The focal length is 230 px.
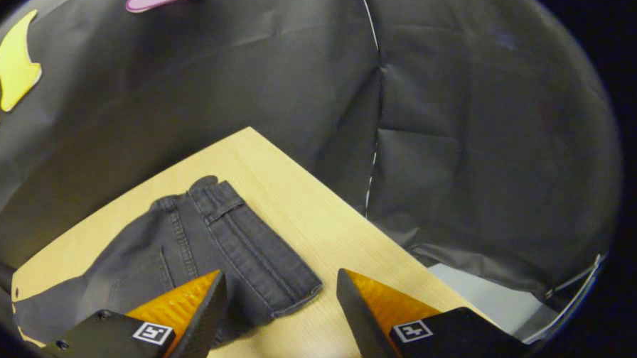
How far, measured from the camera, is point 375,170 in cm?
77.6

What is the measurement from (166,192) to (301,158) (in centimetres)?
32.1

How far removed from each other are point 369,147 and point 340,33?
39.2 cm

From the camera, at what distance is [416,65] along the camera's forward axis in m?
0.478

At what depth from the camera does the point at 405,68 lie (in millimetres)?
501

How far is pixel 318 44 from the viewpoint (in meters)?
0.431

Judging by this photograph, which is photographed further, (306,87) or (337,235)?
(306,87)

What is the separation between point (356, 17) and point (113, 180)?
27.24 inches

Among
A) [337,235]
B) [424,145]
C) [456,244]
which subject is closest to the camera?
[337,235]

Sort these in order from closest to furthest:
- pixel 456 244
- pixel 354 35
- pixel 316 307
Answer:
pixel 316 307, pixel 354 35, pixel 456 244

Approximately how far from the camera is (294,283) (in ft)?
0.523

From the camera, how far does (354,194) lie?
0.806 metres

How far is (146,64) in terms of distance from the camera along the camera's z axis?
0.839 ft

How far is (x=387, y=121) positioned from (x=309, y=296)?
0.604 m

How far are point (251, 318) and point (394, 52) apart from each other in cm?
65.2

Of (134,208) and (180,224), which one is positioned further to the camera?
(134,208)

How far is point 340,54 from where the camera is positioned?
1.524 feet

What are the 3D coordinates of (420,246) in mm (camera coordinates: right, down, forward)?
(427, 302, 833)

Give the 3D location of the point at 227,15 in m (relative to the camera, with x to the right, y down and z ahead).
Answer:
(-0.149, -0.349, 0.295)

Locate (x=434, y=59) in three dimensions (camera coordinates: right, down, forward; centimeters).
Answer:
(30.0, -32.8, 43.7)

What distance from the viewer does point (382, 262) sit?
0.568 feet

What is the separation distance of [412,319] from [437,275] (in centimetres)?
88.1

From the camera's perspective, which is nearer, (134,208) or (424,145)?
(134,208)
